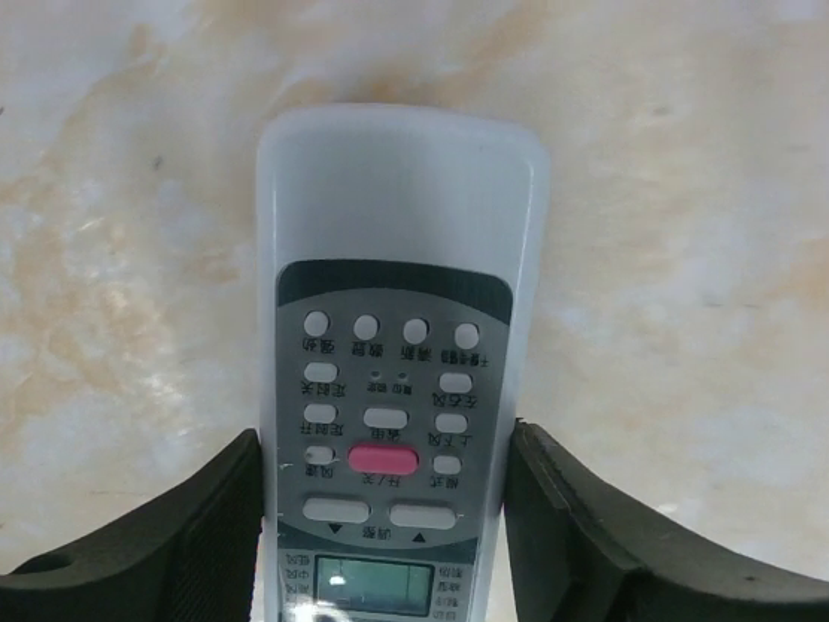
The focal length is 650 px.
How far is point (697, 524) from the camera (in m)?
0.192
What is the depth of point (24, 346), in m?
0.164
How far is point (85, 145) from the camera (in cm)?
14.7
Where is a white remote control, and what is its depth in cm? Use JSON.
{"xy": [400, 187], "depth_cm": 11.7}
